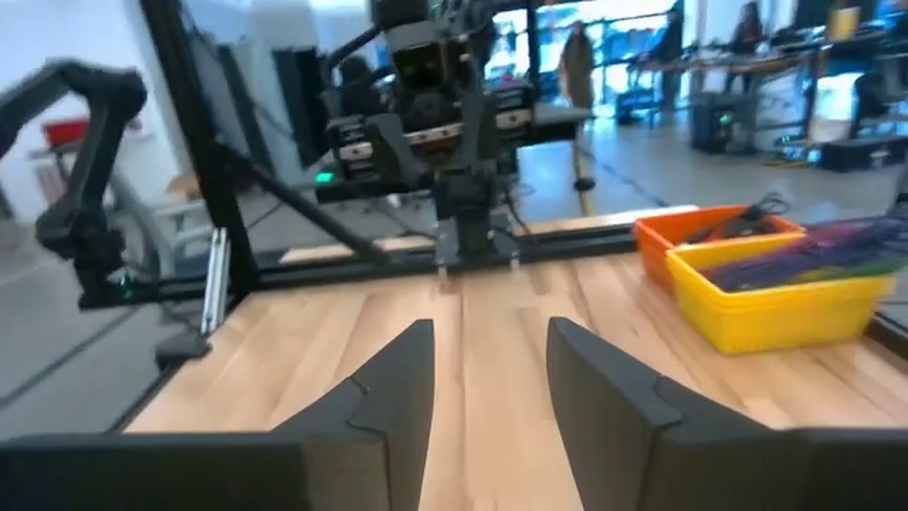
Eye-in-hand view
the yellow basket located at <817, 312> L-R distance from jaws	Right: 318 millimetres
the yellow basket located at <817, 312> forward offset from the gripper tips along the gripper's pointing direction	269 millimetres
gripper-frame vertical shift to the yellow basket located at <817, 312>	Down: 133 millimetres
